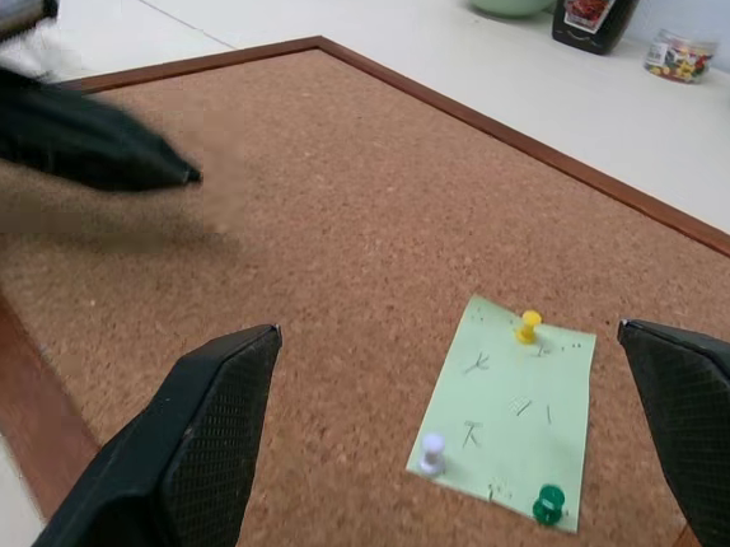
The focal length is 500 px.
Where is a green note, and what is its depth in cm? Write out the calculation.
Position in the image: (511, 415)
Edge pixels: (435, 385), (586, 436)
Size in the image = √((586 - 435)² + (436 - 385)²) = 159 px
Actual size ≈ 5.1 cm
Distance = focal length × actual size / size in the image = 500 × 5.1 / 159 = 16.0 cm
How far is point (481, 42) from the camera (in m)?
0.494
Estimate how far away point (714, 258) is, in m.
0.242
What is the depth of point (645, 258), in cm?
23.6
